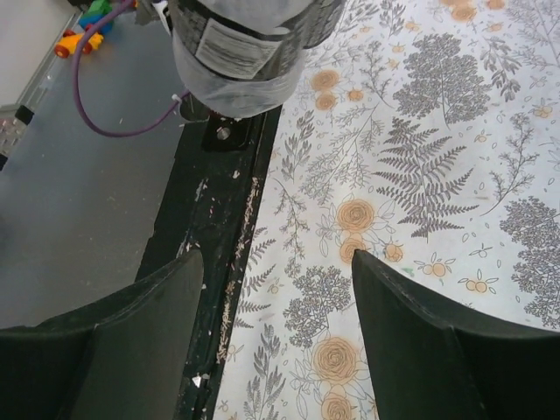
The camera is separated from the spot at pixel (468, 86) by 0.40 m.
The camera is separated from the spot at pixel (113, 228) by 0.47 m.
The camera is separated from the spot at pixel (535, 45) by 0.40 m.
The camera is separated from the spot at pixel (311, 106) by 0.46 m.
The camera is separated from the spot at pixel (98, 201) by 0.50 m.
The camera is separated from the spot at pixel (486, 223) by 0.33 m.
